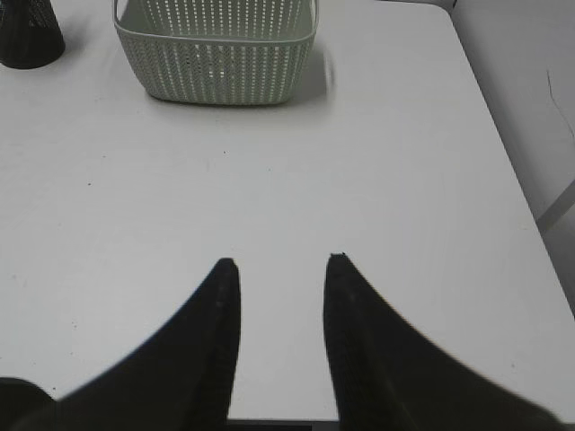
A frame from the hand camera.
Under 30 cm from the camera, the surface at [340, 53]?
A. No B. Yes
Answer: A. No
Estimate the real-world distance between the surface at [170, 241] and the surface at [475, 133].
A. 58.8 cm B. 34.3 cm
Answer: B. 34.3 cm
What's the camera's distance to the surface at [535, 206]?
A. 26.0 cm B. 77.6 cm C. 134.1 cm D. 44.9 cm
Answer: D. 44.9 cm
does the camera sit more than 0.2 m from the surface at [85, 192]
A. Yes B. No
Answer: A. Yes
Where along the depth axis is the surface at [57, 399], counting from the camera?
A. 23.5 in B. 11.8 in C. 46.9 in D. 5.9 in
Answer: B. 11.8 in
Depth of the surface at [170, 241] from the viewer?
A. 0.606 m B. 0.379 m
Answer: B. 0.379 m
